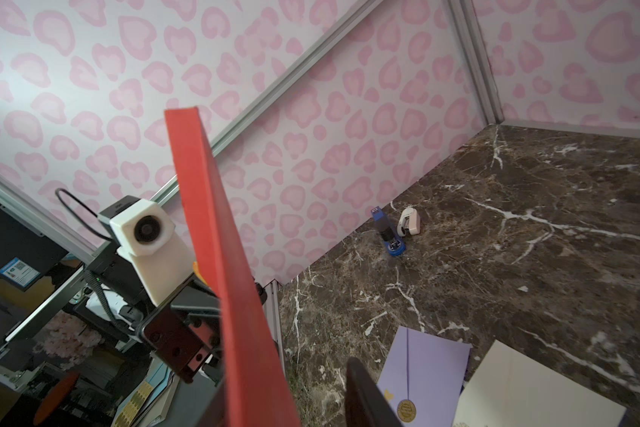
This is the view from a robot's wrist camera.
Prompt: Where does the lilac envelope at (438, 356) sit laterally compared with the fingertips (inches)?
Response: I'd say 8.2 in to the right.

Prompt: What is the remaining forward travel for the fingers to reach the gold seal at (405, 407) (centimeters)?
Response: 15.1 cm or so.

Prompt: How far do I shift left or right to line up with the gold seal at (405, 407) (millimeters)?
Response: 155 mm to the right to line up with the gold seal at (405, 407).

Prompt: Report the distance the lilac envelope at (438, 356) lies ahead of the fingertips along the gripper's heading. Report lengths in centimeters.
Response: Around 19.2 cm to go.

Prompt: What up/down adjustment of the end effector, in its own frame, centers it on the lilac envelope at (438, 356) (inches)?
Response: The TCP, moving up or down in the end effector's frame to center on the lilac envelope at (438, 356), needs to go 9.2 in down.

